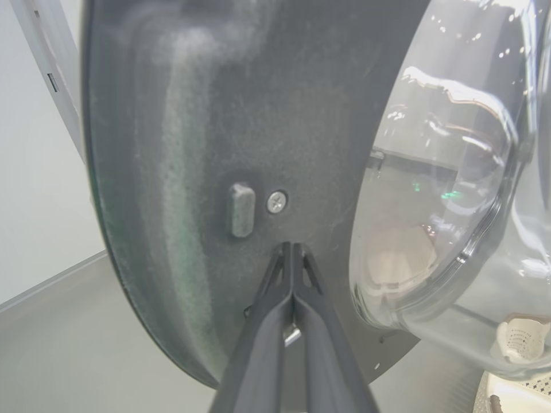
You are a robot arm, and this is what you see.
The distance from the camera to point (62, 332) is 60 cm.
The distance from the camera to point (53, 342) is 58 cm.
The distance from the camera to point (458, 371) is 46 cm.
